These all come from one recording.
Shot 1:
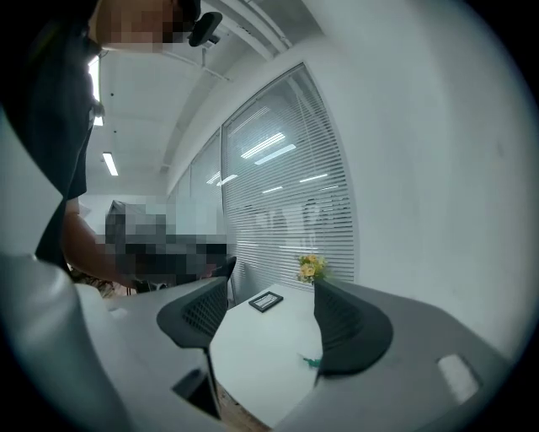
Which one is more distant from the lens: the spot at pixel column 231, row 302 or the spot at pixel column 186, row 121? the spot at pixel column 186, row 121
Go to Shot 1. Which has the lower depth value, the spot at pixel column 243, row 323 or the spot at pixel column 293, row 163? the spot at pixel column 243, row 323
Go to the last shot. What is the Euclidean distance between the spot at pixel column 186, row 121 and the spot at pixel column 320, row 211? around 127.1in
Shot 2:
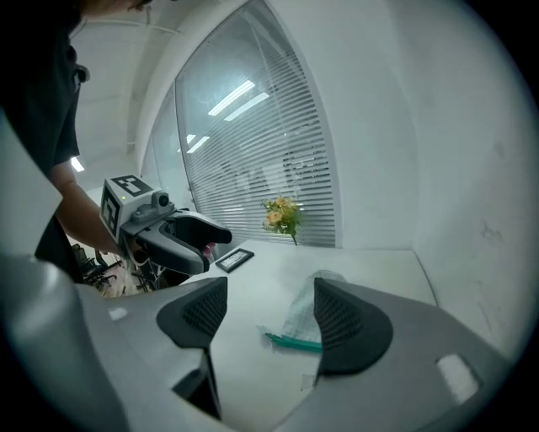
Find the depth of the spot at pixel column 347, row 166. around 15.6in
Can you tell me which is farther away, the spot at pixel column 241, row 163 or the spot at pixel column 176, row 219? the spot at pixel column 241, row 163
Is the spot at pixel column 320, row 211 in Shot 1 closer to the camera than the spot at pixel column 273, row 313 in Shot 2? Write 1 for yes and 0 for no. 0
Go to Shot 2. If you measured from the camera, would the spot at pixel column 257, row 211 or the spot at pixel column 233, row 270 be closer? the spot at pixel column 233, row 270
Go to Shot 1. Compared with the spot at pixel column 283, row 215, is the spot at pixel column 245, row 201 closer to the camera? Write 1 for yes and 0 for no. 0
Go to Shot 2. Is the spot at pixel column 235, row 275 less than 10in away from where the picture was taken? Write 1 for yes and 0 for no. 0
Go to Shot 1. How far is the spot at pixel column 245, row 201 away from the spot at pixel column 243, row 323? around 33.4in
